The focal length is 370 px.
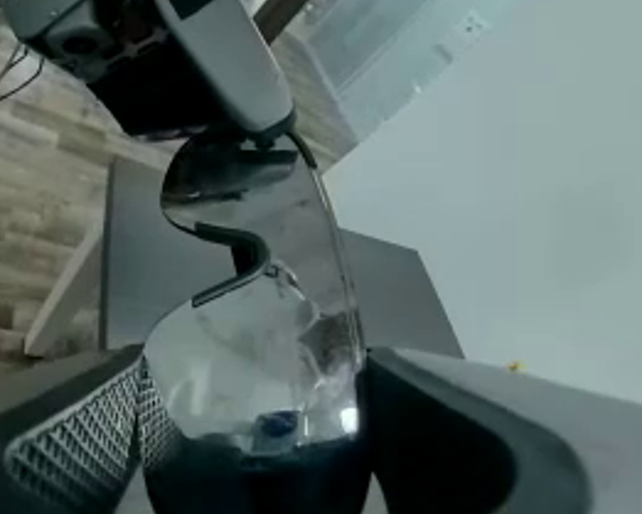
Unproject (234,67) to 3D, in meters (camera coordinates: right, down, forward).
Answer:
(-0.034, -0.076, 0.135)

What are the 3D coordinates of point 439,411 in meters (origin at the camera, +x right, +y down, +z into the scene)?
(0.027, 0.036, 0.087)

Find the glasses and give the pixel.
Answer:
(252, 345)

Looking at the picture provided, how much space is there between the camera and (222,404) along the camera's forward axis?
10.4 cm

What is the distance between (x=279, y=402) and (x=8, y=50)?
1.813 metres

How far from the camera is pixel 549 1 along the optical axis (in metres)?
0.779

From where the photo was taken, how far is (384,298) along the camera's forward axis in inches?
29.81

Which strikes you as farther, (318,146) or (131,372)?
(318,146)

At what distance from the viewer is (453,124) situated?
0.963 metres

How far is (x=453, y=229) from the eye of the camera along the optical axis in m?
0.944

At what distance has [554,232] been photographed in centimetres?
78.5

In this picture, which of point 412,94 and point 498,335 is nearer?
point 498,335

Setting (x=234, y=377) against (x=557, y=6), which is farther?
(x=557, y=6)

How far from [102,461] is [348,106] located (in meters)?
3.843

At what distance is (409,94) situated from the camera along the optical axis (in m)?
3.149

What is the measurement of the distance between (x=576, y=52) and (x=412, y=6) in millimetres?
3142

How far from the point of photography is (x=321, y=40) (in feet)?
12.930

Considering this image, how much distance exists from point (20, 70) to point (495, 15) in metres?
3.402
